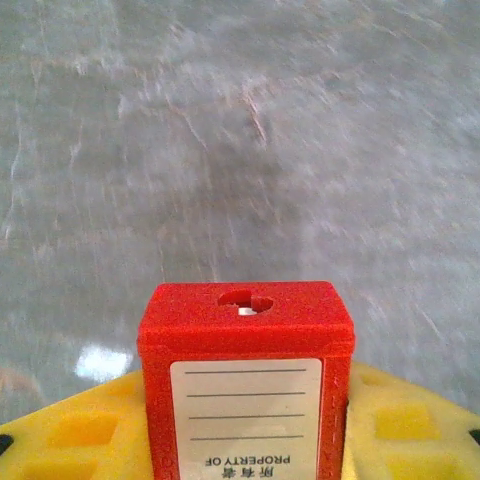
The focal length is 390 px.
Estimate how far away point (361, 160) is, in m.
0.139
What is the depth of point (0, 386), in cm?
15.5
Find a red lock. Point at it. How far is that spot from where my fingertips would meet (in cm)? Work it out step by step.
Where the fingertips would meet: at (250, 386), depth ≈ 9.4 cm
Red lock: at (246, 360), depth ≈ 7.0 cm
Forward = object depth − fingertip depth = 7.0 − 9.4 = -2.4 cm
Right of the fingertips ≈ -0.1 cm
Down from the fingertips ≈ -1.3 cm
Distance = √(forward² + right² + down²) = √((-2.4)² + (-0.1)² + (-1.3)²) = 2.7 cm
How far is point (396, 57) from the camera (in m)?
0.131
